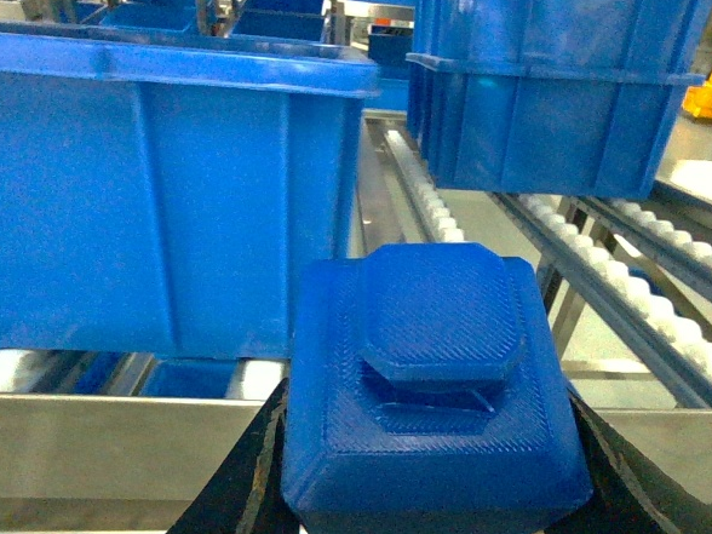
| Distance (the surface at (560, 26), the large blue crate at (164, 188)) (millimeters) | 564 |
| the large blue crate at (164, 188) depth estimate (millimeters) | 244 |
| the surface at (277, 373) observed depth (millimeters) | 290 |
